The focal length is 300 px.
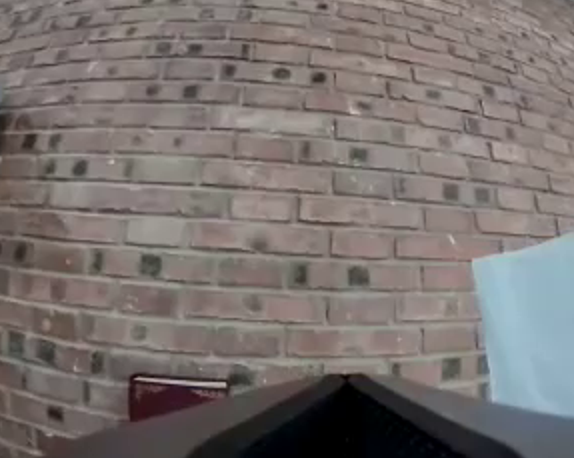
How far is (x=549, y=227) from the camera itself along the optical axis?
0.53m

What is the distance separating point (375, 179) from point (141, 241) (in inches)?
17.30

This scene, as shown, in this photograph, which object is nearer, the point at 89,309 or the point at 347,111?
the point at 89,309

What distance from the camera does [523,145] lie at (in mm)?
573

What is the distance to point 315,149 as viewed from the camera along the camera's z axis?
1.826ft

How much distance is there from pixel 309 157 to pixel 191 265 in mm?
286

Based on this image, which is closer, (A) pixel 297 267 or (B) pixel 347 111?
(A) pixel 297 267

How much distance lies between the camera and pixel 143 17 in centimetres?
62.6

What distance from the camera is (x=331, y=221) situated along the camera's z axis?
529 mm

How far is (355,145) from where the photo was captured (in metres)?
0.56

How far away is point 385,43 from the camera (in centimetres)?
61.9

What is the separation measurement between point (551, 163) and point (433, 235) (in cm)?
41.4

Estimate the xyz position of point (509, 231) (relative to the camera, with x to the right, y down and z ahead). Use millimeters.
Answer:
(463, 7, 529)

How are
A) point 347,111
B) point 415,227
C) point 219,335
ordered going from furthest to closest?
point 347,111
point 415,227
point 219,335

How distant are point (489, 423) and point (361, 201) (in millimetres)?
496

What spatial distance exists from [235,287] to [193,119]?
33.1 cm

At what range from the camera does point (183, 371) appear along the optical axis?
473 mm

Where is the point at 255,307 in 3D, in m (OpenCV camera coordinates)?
(-0.055, 0.130, 0.498)

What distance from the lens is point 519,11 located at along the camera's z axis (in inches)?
27.02

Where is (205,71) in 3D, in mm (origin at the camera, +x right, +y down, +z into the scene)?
(-180, -330, 591)

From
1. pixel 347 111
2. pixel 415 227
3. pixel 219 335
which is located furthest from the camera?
pixel 347 111
